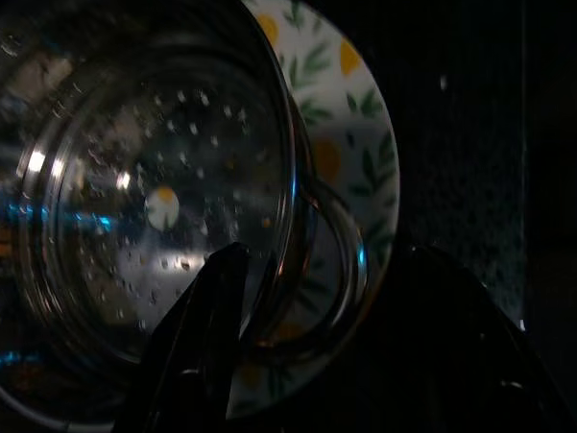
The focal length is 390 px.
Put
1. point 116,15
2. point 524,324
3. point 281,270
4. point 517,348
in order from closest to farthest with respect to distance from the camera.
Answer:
1. point 517,348
2. point 281,270
3. point 524,324
4. point 116,15

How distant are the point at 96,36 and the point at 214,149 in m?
0.070

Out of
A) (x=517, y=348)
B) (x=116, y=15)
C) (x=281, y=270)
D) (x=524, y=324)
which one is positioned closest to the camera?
(x=517, y=348)

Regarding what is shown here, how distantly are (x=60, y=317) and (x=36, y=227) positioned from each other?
0.146 feet

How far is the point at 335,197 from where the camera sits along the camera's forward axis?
118mm

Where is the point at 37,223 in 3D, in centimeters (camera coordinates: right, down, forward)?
(-11.8, 0.3, 18.7)

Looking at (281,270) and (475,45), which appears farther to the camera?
(475,45)

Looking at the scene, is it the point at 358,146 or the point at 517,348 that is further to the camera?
the point at 358,146

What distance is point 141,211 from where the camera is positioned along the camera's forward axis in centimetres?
18.0

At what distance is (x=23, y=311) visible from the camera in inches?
6.78

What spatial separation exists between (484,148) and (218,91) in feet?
0.355

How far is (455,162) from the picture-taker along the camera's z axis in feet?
0.468

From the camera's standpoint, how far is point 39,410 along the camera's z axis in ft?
0.446

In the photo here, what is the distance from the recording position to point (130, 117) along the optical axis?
18.4 centimetres

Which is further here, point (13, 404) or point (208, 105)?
point (208, 105)

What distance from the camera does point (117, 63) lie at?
0.178 metres

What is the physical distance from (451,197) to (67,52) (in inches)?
6.80

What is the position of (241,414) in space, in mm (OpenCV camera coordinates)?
(-15, 62, 123)

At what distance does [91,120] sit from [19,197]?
1.92 inches

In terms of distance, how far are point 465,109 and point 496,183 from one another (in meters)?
0.030

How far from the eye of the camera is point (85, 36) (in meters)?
0.168

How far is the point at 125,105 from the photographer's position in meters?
0.183

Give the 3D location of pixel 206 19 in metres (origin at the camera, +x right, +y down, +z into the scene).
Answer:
(-0.031, -0.074, 0.146)
